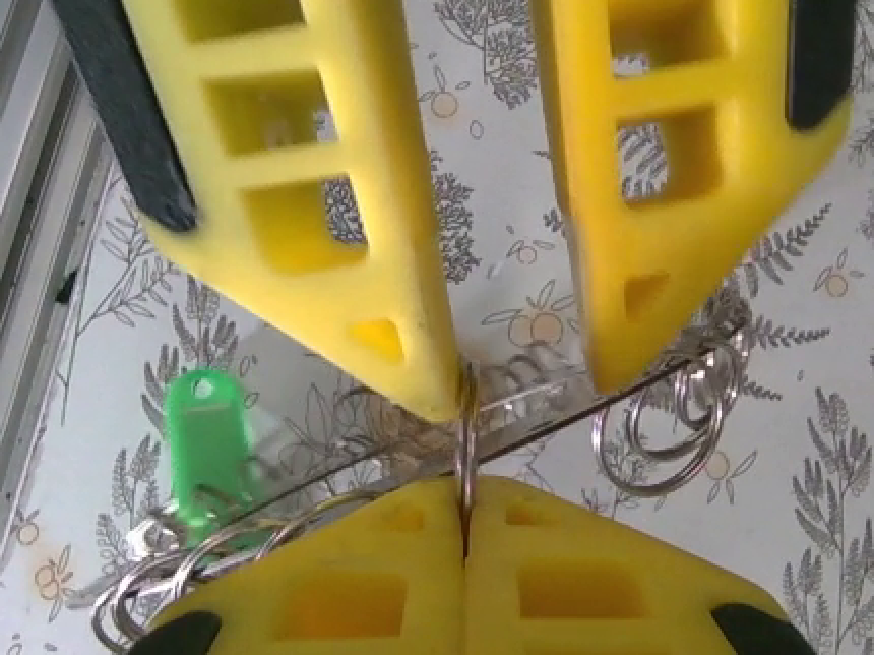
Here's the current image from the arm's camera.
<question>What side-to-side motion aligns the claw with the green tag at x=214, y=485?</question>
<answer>2.7 in to the left or so.</answer>
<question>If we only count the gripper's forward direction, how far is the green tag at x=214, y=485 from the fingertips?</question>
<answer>I'd say 4.0 in.</answer>
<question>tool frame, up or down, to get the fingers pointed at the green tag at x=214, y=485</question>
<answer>You'd move down.</answer>
